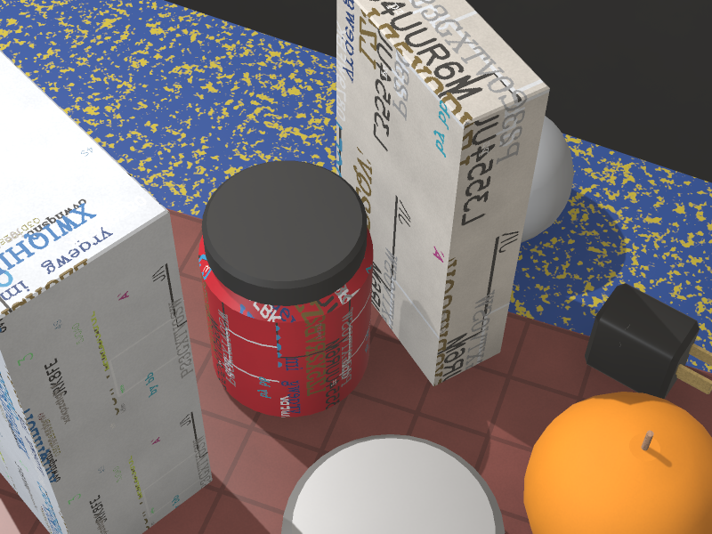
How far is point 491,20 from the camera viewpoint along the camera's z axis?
3.186 ft

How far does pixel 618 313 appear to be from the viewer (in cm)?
54.1

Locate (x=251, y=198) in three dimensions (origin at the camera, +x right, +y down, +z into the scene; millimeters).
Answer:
(-41, -27, 500)

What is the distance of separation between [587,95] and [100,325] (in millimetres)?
653

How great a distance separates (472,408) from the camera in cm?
55.7

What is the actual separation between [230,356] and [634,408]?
0.16 m

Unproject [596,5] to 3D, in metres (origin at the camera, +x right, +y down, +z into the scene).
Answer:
(0.172, -0.187, 0.918)

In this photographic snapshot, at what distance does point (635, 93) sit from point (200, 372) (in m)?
0.52

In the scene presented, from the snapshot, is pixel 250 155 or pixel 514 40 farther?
pixel 514 40

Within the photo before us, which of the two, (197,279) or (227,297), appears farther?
(197,279)

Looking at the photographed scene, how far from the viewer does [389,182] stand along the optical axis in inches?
20.05

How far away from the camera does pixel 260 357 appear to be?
51.1cm

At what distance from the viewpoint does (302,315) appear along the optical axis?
490 millimetres

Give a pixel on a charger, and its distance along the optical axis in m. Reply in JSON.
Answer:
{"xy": [645, 343], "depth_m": 0.534}

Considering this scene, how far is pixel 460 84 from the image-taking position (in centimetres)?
44.1

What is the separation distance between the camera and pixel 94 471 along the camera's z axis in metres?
0.46

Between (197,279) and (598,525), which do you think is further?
(197,279)

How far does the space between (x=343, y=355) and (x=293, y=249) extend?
6.0 centimetres
